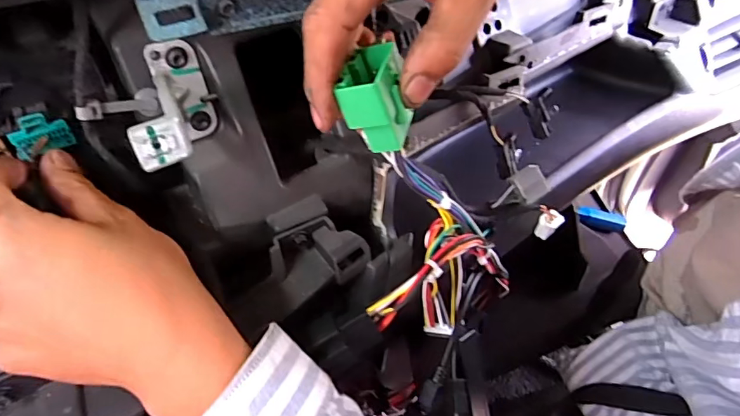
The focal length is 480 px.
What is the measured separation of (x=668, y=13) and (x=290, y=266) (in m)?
0.40

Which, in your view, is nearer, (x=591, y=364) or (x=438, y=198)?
(x=438, y=198)

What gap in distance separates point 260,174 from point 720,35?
447 millimetres

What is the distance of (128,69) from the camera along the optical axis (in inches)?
9.94

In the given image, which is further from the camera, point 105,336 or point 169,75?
point 169,75

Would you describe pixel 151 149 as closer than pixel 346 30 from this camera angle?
No

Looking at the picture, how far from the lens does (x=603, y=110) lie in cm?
43.2

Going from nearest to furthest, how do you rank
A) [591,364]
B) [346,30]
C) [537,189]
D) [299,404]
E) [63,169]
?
[346,30] → [299,404] → [63,169] → [537,189] → [591,364]

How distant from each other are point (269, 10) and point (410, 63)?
104 mm

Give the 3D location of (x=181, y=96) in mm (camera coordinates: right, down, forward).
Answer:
(-105, -62, 267)

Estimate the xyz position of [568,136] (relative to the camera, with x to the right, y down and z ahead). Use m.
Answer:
(0.172, -0.062, 0.412)

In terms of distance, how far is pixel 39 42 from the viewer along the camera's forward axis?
0.819ft

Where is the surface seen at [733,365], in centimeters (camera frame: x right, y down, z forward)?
(19.2, 8.3, 25.2)

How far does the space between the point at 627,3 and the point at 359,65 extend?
1.010 ft

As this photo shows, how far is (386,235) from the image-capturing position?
0.30 metres

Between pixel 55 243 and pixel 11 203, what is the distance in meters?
0.03

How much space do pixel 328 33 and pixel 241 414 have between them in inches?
6.47

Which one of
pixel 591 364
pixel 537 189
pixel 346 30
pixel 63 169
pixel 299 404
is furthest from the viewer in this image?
pixel 591 364

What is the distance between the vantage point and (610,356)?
51.1cm

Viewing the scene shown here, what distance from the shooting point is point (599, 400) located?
0.47 metres

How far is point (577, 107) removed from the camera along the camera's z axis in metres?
0.44

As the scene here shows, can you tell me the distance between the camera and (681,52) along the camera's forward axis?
410 millimetres

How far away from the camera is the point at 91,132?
24.8 cm
